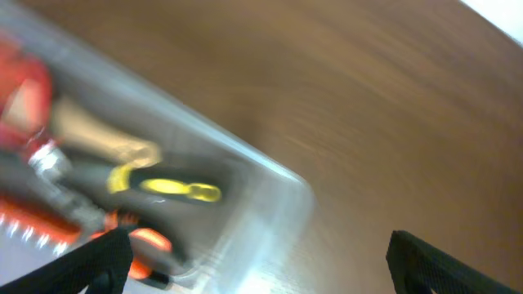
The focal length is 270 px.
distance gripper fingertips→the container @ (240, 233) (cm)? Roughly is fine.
Approximately 21 centimetres.
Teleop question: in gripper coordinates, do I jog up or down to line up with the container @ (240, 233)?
Down.
